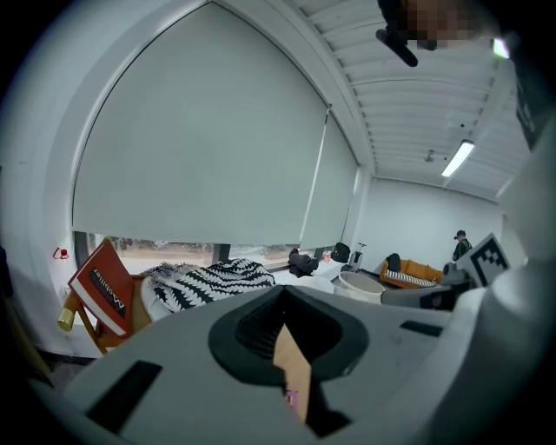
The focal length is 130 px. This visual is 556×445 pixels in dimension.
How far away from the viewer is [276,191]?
105.1 cm

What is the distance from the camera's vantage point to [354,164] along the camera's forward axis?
7.899 feet

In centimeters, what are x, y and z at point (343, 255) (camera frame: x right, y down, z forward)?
(125.7, 64.6, 239.7)

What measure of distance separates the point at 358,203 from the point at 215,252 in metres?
2.86

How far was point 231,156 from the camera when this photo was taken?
72.6 centimetres

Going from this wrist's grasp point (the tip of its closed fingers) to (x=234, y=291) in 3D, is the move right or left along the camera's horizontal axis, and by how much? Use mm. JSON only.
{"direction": "left", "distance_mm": 162}

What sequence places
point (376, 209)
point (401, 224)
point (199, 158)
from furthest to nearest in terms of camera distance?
1. point (376, 209)
2. point (401, 224)
3. point (199, 158)

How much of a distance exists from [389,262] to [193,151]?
3769 millimetres

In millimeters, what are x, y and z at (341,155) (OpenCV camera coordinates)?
(997, -1084, 1860)

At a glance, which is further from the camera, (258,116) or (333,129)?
(333,129)

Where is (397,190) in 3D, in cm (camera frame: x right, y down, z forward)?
(313.5, -84.5, 275.4)

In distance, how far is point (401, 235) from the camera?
8.482 feet

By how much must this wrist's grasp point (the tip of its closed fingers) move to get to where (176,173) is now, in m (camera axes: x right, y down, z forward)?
(-0.529, -0.302, 0.431)

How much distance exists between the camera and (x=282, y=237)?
4.040 ft

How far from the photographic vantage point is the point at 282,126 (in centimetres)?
93.7

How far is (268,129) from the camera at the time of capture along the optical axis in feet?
2.81

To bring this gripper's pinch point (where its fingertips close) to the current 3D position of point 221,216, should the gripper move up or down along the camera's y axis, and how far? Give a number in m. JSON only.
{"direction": "up", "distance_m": 0.088}

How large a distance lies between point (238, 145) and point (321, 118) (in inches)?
47.99

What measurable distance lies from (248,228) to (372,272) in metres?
3.58

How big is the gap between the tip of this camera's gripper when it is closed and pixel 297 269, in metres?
1.40

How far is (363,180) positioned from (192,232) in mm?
3214

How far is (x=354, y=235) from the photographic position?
2.67 metres

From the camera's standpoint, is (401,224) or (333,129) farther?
(401,224)

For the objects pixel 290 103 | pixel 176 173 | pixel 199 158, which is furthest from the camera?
pixel 290 103

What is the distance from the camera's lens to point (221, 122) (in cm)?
62.2

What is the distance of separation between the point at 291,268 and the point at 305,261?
18.4 cm

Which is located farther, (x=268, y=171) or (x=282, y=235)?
(x=282, y=235)
